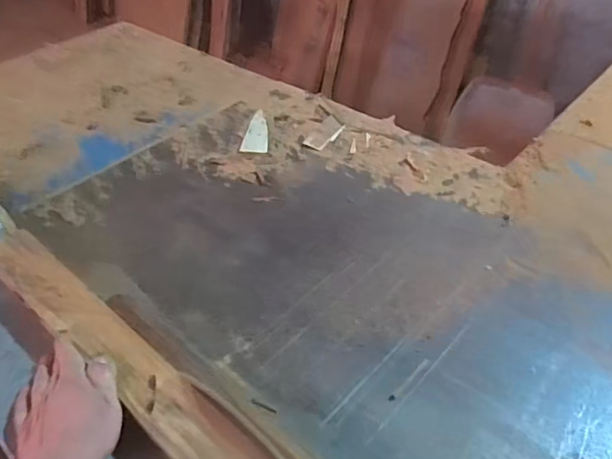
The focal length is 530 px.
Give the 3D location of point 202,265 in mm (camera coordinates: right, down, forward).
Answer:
(-128, 44, 642)

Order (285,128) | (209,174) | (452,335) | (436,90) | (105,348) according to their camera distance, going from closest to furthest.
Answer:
(105,348) → (452,335) → (209,174) → (285,128) → (436,90)

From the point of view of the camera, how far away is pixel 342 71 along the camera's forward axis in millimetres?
2207

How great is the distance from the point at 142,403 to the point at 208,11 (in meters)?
2.516

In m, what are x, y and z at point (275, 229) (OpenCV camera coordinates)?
(-0.040, 0.000, 0.682)

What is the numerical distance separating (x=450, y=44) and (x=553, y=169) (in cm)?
133.0

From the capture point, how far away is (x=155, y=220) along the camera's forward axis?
707mm

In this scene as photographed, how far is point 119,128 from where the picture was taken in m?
0.878

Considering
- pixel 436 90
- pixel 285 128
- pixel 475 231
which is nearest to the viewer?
pixel 475 231

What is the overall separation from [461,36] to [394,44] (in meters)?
0.259

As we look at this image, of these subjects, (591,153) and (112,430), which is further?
(591,153)

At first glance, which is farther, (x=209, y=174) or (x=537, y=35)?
(x=537, y=35)

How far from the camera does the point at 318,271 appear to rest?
62.9 cm

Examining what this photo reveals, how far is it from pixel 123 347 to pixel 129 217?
0.815ft

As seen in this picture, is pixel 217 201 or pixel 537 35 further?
pixel 537 35

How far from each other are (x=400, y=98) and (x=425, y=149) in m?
1.347

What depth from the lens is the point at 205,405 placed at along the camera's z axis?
1.521 ft

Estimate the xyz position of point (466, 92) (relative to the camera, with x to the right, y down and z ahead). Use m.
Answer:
(0.636, -0.546, 2.104)

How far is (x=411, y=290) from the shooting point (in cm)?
61.0

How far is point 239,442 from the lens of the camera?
0.437 metres

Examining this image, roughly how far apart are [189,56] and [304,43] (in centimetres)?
123.0

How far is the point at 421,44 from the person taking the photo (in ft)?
6.520

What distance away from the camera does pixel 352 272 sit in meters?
0.628
